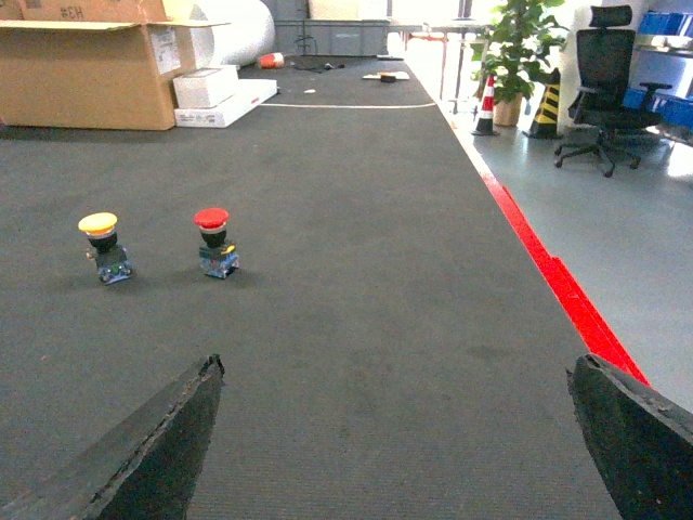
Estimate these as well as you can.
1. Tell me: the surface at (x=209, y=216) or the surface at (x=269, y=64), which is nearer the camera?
The surface at (x=209, y=216) is in front.
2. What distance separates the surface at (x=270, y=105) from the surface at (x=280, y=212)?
Roughly 86.0 cm.
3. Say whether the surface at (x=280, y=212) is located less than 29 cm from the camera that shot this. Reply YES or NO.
NO
